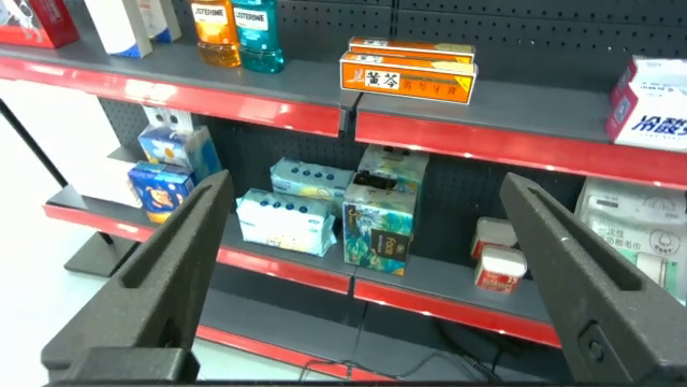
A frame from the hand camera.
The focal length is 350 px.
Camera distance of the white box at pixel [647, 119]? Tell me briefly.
The white box at pixel [647, 119] lies at roughly 0.393m from the camera.
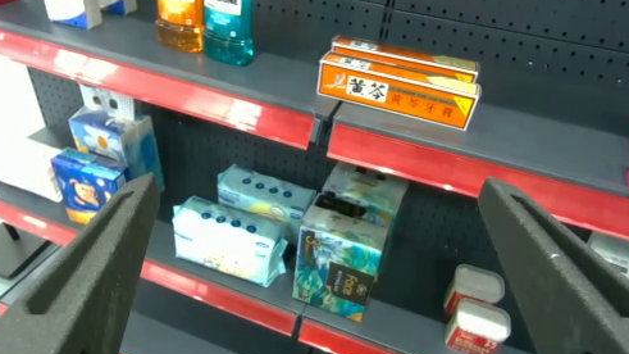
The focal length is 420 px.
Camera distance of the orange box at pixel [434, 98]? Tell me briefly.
The orange box at pixel [434, 98] lies at roughly 0.484m from the camera.
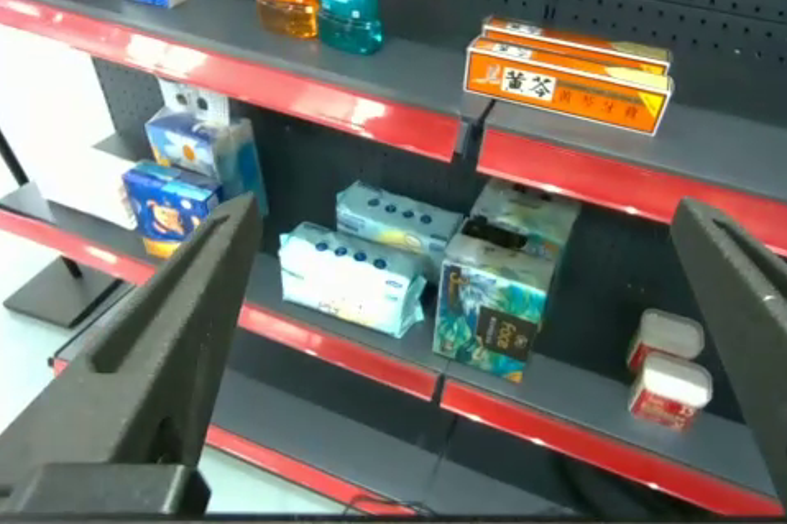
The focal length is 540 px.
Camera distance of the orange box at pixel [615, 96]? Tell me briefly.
The orange box at pixel [615, 96] lies at roughly 0.485m from the camera.
